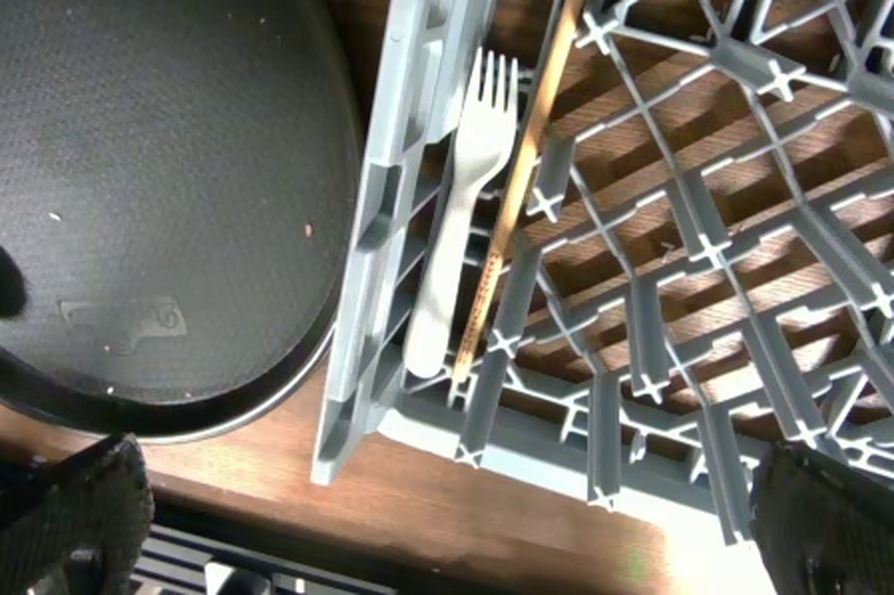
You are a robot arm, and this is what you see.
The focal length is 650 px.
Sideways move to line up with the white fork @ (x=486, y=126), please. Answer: Right by 1.3cm.
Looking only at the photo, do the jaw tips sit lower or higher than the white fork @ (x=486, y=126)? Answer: Lower.
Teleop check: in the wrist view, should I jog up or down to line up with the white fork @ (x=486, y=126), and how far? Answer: Up by 0.1cm.
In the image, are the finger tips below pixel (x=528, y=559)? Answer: No.
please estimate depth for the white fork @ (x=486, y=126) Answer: 26.8cm.
